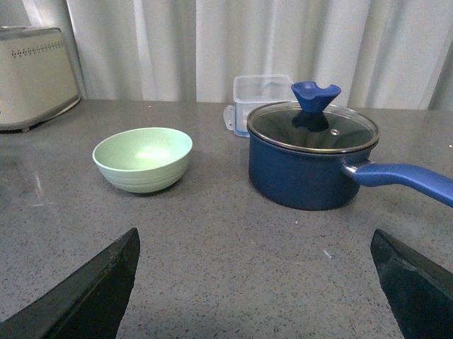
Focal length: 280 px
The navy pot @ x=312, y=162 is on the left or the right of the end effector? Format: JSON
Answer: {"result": "right"}
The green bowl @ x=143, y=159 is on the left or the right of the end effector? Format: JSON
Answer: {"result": "left"}
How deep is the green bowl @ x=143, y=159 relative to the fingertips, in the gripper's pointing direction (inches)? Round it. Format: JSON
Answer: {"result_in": 13}
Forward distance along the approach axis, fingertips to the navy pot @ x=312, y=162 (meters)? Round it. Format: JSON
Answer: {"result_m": 0.21}
